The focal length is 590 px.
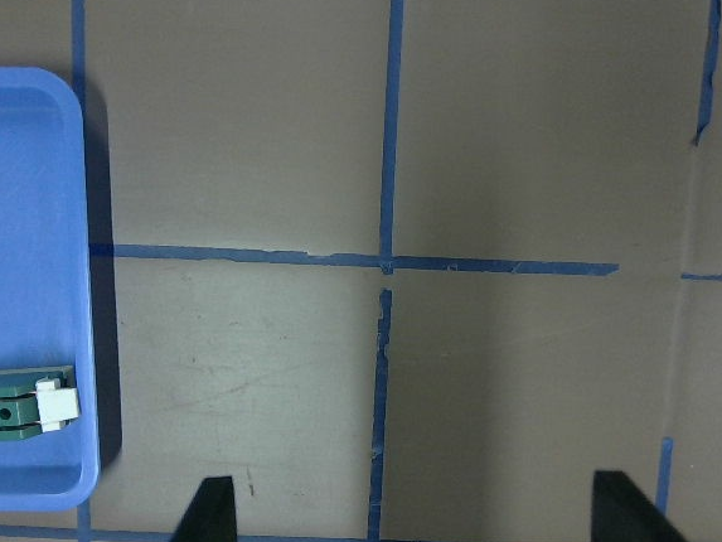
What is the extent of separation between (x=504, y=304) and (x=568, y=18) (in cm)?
22.1

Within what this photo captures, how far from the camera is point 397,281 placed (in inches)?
18.12

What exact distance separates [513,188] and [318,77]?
0.565 ft

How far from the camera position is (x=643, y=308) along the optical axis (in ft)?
1.556

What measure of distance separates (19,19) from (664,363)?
1.844 feet

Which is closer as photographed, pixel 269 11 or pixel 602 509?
pixel 602 509

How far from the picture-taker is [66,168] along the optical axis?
0.425 metres

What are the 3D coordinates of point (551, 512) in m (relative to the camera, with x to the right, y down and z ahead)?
(0.160, 0.204, 0.493)

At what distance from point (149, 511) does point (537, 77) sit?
1.508ft

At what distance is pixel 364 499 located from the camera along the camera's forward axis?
1.586 feet

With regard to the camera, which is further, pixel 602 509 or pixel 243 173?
pixel 243 173

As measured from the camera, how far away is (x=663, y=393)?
1.586 ft

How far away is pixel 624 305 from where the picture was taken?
18.62 inches

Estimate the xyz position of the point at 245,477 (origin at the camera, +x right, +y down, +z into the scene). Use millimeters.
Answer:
(-94, 167, 477)

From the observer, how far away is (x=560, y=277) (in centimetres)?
46.5

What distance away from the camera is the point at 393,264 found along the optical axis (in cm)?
45.8

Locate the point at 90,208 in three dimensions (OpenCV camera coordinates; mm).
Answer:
(-205, -47, 449)

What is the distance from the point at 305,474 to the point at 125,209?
0.253 metres

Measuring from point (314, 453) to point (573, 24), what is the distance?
1.274ft

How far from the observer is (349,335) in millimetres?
468

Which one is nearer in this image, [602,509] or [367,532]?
[602,509]
